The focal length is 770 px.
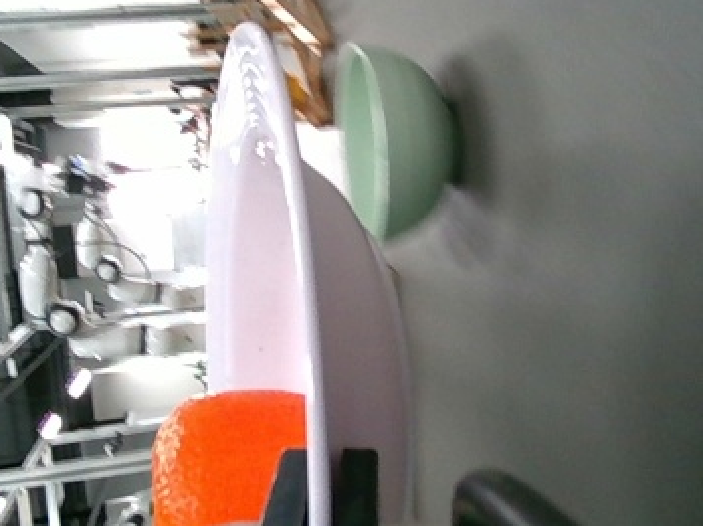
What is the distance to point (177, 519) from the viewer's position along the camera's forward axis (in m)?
0.194

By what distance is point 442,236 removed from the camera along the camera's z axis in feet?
1.766

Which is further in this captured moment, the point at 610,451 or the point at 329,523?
the point at 610,451

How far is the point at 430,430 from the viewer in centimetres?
62.4

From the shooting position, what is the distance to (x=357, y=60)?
50.8 centimetres

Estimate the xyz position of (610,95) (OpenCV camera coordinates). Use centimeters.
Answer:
(10.4, -6.7, 30.3)

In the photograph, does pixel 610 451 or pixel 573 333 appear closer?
pixel 610 451

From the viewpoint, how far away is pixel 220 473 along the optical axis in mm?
196

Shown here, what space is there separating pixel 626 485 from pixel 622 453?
0.013 metres

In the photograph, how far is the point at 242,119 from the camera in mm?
249

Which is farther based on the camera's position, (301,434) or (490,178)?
(490,178)

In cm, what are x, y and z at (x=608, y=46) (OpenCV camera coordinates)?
(10.2, -8.6, 29.8)

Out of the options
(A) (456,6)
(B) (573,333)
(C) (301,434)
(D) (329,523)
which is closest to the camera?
(D) (329,523)

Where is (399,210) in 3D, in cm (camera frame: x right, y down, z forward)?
(2.8, -3.2, 45.8)

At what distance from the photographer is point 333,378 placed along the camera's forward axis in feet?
0.502

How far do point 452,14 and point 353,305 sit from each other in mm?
355

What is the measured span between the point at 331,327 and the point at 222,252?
144 mm

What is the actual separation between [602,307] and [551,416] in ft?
0.291

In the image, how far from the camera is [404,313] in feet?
2.168

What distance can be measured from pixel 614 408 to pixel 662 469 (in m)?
0.037

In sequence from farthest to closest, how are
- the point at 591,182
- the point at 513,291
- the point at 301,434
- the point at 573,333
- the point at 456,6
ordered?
1. the point at 456,6
2. the point at 513,291
3. the point at 573,333
4. the point at 591,182
5. the point at 301,434

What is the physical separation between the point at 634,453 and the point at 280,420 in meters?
0.174

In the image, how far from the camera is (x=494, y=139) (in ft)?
1.405
